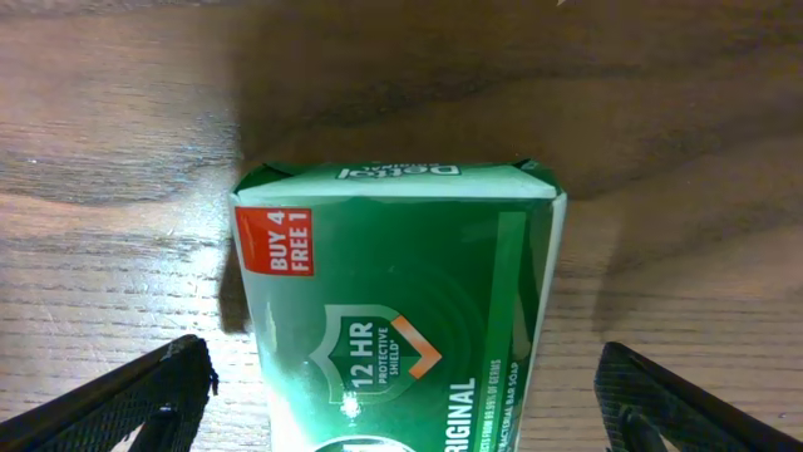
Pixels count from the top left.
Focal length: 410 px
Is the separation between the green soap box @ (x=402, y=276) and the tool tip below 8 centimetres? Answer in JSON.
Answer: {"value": true}
